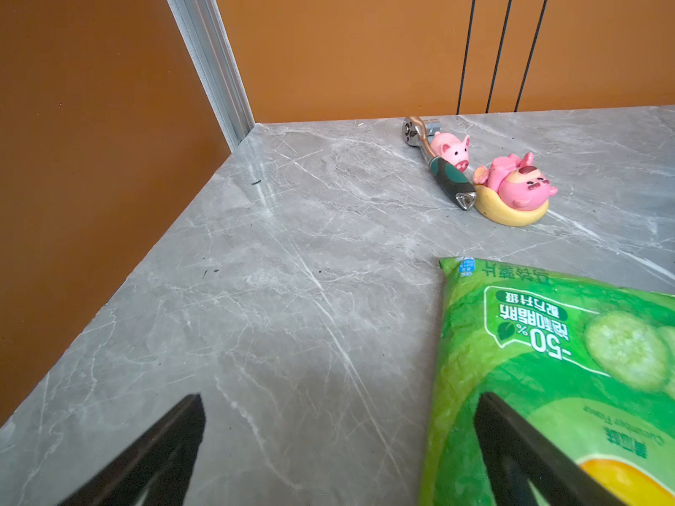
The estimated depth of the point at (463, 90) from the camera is 37 centimetres.
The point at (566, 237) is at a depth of 22 centimetres.
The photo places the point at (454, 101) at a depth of 39 centimetres.
